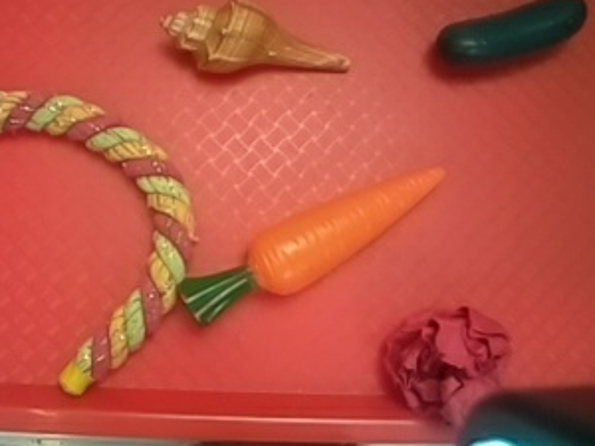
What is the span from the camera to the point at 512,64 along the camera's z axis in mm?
322

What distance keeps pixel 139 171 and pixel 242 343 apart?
0.288 ft

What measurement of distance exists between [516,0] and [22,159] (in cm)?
24.8

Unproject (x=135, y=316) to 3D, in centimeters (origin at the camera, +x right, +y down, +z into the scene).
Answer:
(-6.8, 3.9, 27.1)

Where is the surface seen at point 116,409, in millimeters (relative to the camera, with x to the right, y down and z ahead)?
(-74, 77, 263)

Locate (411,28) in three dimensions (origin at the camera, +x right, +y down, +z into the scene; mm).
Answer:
(55, -92, 318)

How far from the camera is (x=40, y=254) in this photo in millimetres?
279

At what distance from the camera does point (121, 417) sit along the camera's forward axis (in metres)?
0.26

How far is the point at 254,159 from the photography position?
0.977ft

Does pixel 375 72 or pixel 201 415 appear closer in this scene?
pixel 201 415

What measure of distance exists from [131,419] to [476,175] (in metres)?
0.19

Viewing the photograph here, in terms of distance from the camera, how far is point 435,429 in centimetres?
27.6

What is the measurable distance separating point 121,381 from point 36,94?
0.436ft

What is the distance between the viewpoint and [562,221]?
1.029 feet

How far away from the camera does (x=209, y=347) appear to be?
28.2cm

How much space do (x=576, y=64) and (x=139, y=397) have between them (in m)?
0.26

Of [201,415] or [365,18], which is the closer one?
[201,415]

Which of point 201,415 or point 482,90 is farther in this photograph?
point 482,90

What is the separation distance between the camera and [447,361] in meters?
0.27

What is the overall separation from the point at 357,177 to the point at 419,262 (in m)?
0.05

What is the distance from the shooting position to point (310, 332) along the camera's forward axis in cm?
28.9
